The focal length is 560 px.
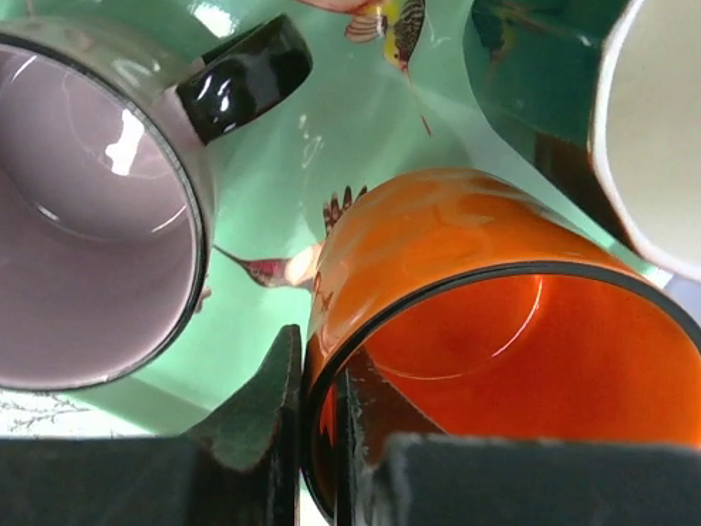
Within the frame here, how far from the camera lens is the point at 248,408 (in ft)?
0.291

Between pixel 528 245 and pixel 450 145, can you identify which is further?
pixel 450 145

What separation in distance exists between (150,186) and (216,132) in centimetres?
9.1

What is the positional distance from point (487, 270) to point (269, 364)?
4.6 cm

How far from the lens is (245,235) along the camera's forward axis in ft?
0.726

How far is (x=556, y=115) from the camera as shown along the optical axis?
11.9 centimetres

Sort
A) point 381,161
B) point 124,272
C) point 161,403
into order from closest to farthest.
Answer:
point 124,272 < point 381,161 < point 161,403

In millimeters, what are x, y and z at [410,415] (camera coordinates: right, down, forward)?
(9, 24, 86)

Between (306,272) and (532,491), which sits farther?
(306,272)

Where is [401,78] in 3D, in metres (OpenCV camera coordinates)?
(0.018, -0.066, 0.201)

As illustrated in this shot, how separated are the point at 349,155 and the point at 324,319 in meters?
0.101

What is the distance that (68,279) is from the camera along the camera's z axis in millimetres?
179

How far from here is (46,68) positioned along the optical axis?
0.603ft

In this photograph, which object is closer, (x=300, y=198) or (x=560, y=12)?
(x=560, y=12)

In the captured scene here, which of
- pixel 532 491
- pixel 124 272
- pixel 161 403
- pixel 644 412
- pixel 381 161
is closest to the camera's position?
pixel 532 491

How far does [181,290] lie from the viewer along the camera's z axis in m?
0.138

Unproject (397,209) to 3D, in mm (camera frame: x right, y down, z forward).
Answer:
(13, -14, 152)

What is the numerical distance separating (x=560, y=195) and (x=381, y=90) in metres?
0.086

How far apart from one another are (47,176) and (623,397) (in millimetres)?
202

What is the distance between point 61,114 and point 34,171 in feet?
0.079

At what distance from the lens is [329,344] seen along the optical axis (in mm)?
114

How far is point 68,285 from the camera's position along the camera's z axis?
17.6 centimetres

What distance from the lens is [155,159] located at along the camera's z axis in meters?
0.201
